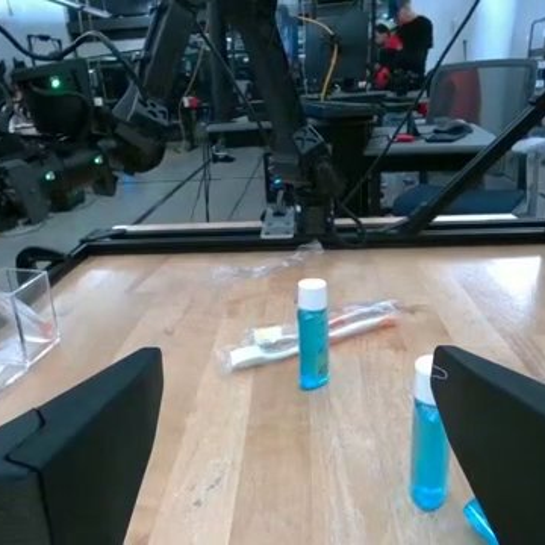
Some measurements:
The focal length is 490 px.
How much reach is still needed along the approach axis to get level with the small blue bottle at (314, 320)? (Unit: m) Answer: 0.254 m
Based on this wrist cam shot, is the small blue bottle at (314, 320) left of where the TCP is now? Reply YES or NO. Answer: NO
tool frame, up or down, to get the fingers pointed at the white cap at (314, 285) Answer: Down
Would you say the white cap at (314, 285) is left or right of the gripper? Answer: Right
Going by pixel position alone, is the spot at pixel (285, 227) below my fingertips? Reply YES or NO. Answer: NO
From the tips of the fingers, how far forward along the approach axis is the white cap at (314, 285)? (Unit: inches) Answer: 10.3 in
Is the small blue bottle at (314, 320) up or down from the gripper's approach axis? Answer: Down
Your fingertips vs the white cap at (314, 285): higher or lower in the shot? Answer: Lower
